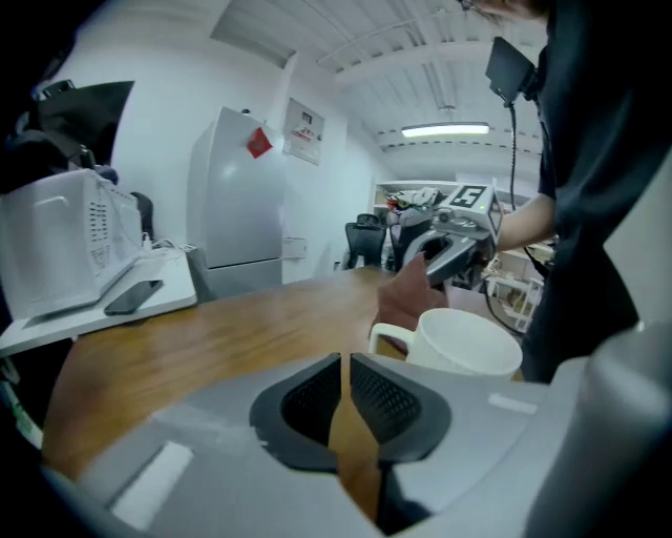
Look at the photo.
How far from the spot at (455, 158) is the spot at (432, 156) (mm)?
408 millimetres
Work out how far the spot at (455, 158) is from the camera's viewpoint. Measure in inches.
79.5 inches
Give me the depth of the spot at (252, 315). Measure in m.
0.271 metres
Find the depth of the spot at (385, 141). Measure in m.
2.262 metres
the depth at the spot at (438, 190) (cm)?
82.4 centimetres
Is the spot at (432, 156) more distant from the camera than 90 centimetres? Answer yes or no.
Yes
